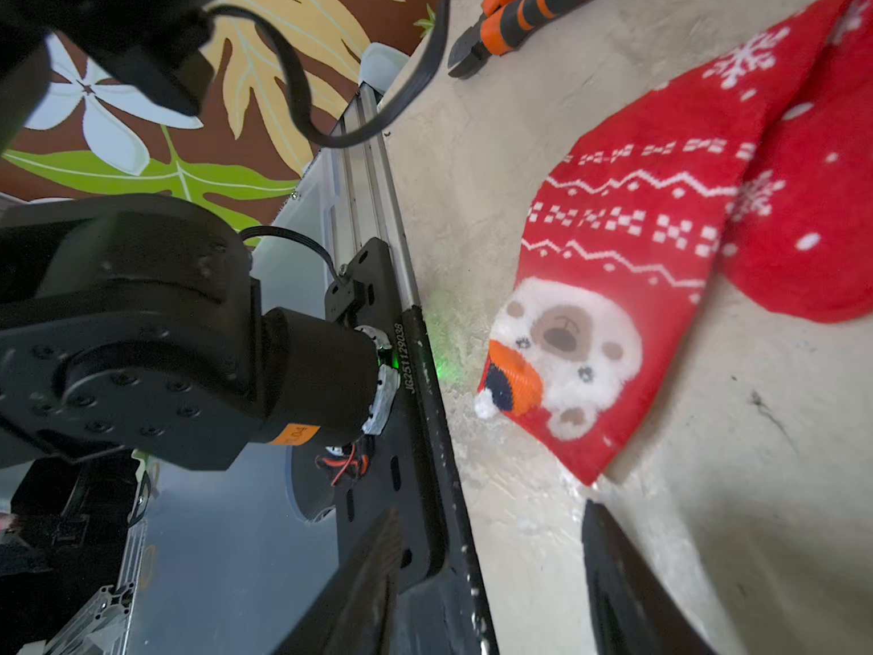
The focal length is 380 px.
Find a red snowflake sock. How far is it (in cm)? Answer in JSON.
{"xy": [833, 157], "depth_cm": 10.9}
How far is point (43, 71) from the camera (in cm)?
9.7
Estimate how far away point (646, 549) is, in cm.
12.1
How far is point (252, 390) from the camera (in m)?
0.152
